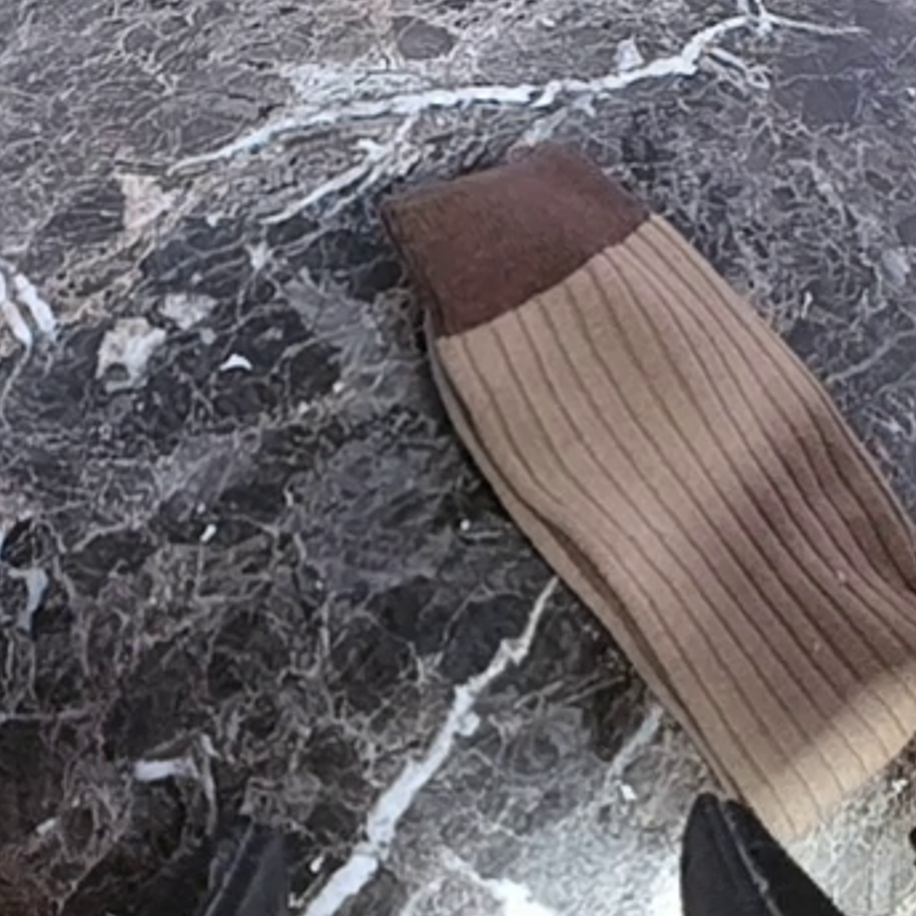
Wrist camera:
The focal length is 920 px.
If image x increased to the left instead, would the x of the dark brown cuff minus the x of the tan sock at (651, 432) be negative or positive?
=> positive
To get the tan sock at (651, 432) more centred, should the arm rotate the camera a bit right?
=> yes
